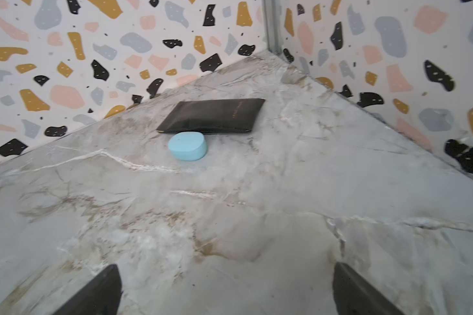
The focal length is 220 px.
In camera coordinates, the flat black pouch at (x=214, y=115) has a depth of 0.353m.
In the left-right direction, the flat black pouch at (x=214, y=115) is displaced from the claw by 0.025m to the left.
